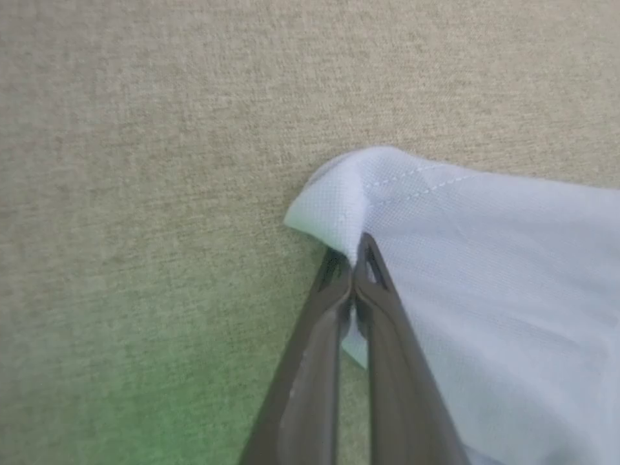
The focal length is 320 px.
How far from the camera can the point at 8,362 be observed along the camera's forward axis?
8.2 cm

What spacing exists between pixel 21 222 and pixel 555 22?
203 mm

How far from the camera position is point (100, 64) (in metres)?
0.09

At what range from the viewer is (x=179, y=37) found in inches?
3.78

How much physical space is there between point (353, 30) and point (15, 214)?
0.11m

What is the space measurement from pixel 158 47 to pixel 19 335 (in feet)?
0.28

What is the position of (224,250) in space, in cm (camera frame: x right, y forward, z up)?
(-2.3, 9.0, -0.5)

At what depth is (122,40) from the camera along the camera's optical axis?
0.09m

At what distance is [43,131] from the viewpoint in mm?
87

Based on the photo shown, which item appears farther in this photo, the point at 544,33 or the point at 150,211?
the point at 544,33

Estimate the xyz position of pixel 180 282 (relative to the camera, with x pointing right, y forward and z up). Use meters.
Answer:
(-0.034, 0.088, -0.013)

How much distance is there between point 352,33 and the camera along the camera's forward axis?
0.11m

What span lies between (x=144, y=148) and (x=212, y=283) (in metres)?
0.04

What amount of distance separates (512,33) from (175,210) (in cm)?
14.4

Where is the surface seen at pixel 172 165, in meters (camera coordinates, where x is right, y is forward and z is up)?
(-0.038, 0.091, 0.019)

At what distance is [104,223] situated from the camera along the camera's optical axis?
3.40 inches

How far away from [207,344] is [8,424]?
0.05 m

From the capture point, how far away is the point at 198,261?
3.51 inches

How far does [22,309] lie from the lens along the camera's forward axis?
0.270 feet

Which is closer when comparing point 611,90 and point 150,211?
point 150,211

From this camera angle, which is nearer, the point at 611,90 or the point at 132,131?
the point at 132,131
